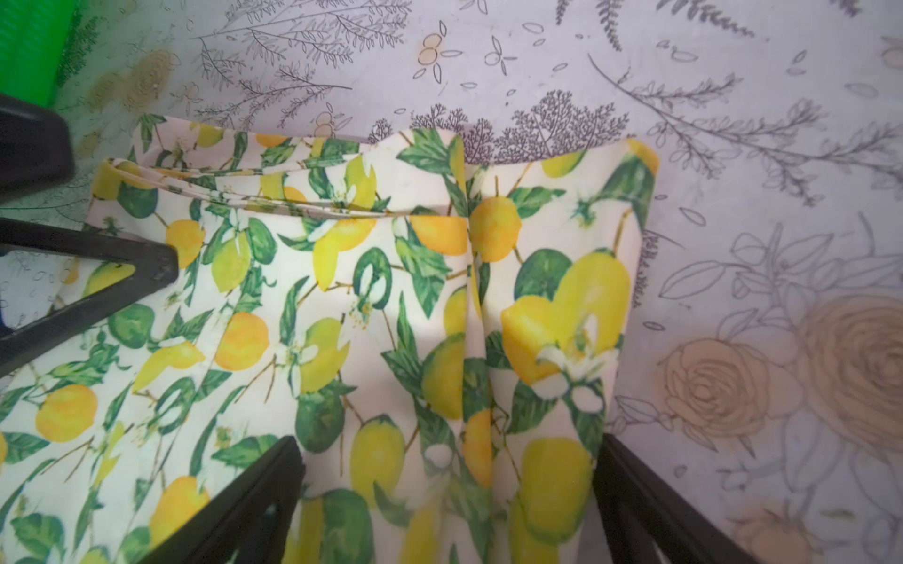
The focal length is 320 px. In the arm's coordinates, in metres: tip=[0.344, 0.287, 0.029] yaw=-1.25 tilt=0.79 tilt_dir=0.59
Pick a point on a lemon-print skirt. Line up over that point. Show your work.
Lemon-print skirt: at (390, 314)
Going straight down, the gripper lands at: (447, 457)
Gap right in the picture ≈ -0.021 m
Gap up in the picture ≈ 0.041 m
Picture right, in the arm's axes = (cos(yaw), sin(yaw)) = (cos(-1.25), sin(-1.25)) = (0.315, -0.949)
Picture up, in the arm's axes = (-sin(yaw), cos(yaw)) = (0.949, 0.315)
Move = gap right × picture right + gap up × picture up = -0.021 × (0.315, -0.949) + 0.041 × (0.949, 0.315) = (0.032, 0.033) m
Goal = tip + move = (0.344, 0.287) + (0.032, 0.033) = (0.376, 0.320) m
Length of the move = √(0.032² + 0.033²) = 0.046 m
Lined up before the move (within 0.02 m)? 0.046 ≥ 0.02, so no
